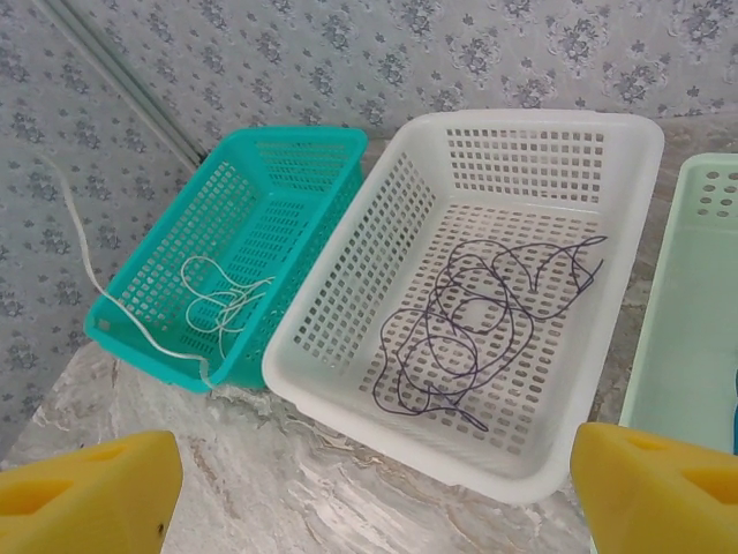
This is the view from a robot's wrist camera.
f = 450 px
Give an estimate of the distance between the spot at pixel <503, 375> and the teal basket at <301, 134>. About 391 mm
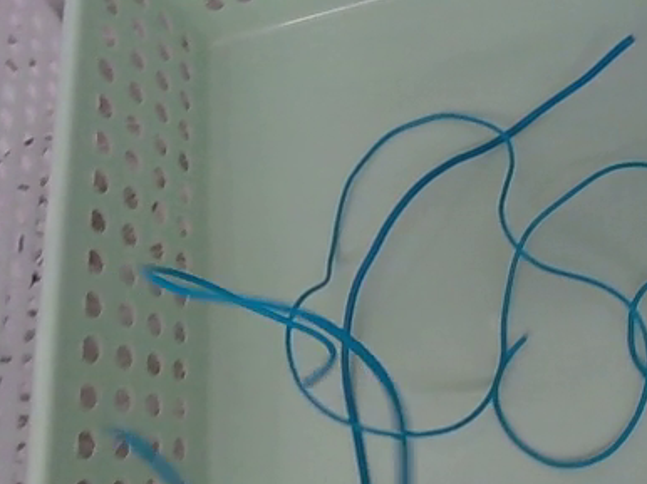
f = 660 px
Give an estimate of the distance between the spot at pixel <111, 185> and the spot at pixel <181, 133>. About 58 mm
